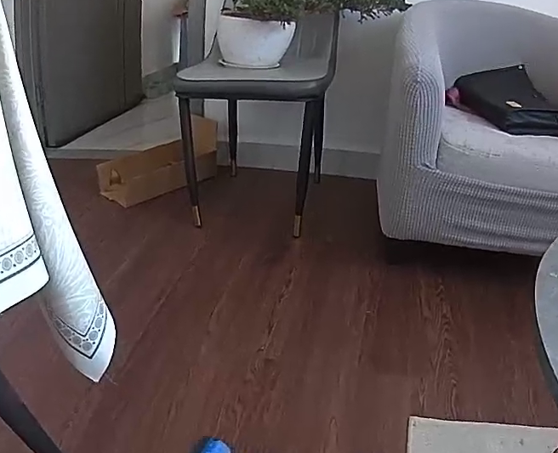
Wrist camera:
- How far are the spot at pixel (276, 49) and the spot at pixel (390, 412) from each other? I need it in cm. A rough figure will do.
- 100 cm or so.
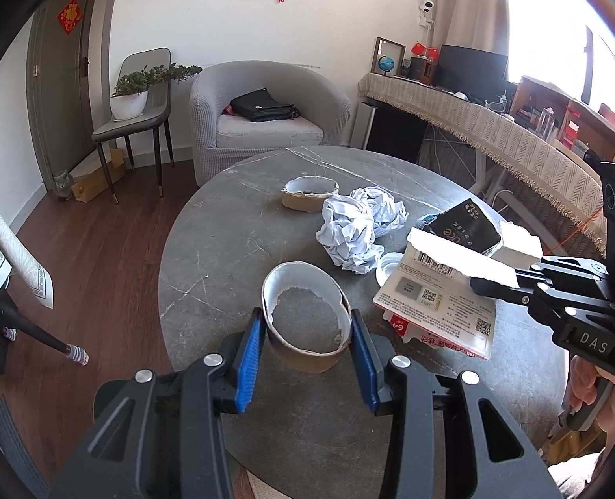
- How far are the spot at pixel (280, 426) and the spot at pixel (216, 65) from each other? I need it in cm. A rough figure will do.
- 149 cm or so.
